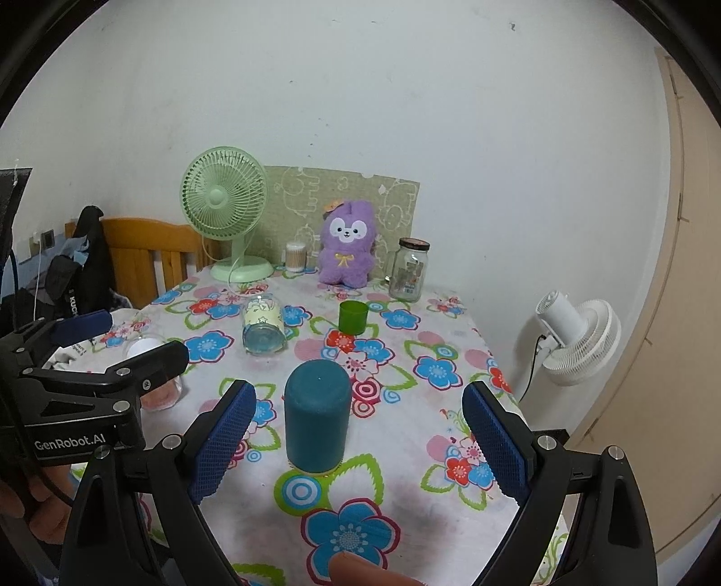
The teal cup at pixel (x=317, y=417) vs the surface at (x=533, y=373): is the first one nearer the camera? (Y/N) Y
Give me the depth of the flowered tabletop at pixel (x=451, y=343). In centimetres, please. Approximately 50.9 cm.
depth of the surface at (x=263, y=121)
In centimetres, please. The camera is 62.2 cm from the surface at (x=263, y=121).
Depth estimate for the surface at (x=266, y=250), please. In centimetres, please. It's roughly 78.3 cm from the lens.
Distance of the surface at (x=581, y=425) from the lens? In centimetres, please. About 94.3 cm.
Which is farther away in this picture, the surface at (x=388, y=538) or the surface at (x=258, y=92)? The surface at (x=258, y=92).
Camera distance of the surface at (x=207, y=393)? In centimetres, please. Approximately 31.2 cm.
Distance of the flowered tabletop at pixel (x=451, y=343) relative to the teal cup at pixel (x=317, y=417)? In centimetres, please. It comes to 37.7 cm.
